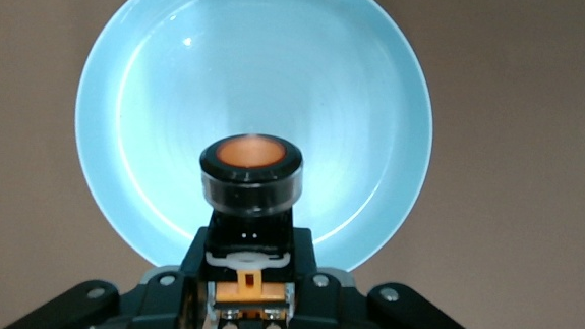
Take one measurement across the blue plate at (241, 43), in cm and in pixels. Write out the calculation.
True size ≈ 18.1 cm
Edge pixels: (77, 106), (430, 115)
Size in pixels = √((430 - 77)² + (115 - 106)²) = 353 px
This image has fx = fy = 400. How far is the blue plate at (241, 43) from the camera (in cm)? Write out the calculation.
Distance from the camera = focal length · true size / size in pixels = 400 · 18.1 / 353 = 20.5 cm
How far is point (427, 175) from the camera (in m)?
0.23
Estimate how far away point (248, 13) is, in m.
0.20
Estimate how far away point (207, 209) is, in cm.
22.7
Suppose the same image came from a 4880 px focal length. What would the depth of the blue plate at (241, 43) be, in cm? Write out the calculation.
Distance from the camera = focal length · true size / size in pixels = 4880 · 18.1 / 353 = 250.2 cm
